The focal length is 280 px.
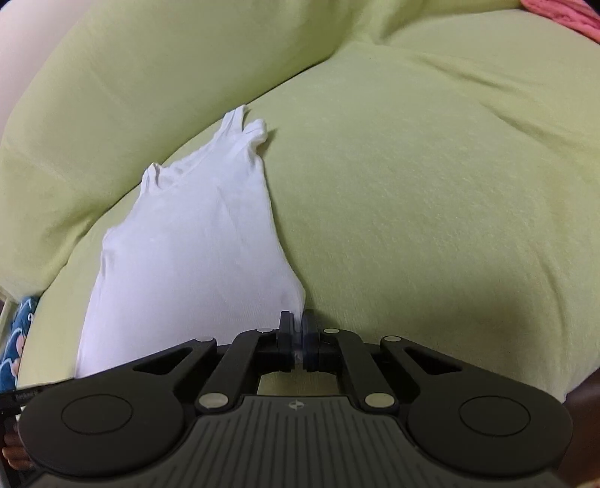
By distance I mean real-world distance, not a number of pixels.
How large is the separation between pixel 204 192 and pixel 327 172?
0.14m

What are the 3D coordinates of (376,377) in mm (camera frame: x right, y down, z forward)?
(20, 32, 67)

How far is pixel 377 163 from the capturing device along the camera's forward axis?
0.726ft

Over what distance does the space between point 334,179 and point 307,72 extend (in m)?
0.39

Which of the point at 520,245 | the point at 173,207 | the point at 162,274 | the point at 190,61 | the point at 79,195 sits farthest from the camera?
the point at 79,195

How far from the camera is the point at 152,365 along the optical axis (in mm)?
72

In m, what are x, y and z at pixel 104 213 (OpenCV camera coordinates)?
(-0.571, -0.128, 0.657)

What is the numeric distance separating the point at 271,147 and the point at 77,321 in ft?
1.47

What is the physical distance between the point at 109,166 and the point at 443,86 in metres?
0.70

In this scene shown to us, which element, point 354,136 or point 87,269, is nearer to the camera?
point 354,136

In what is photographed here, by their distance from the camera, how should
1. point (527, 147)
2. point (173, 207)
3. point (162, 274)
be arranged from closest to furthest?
point (527, 147)
point (162, 274)
point (173, 207)

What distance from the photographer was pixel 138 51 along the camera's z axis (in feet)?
1.18

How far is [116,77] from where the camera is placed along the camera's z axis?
0.38 m

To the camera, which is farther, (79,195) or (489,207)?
(79,195)

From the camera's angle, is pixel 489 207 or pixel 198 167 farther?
pixel 198 167

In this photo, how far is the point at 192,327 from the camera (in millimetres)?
199

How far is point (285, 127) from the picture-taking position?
346 millimetres

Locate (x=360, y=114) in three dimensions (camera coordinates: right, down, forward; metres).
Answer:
(0.067, -0.161, 0.280)

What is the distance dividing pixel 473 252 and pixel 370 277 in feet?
0.22

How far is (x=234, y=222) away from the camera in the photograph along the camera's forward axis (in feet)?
0.79

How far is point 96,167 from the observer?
1.733 feet

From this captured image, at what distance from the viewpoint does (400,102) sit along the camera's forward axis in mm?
261
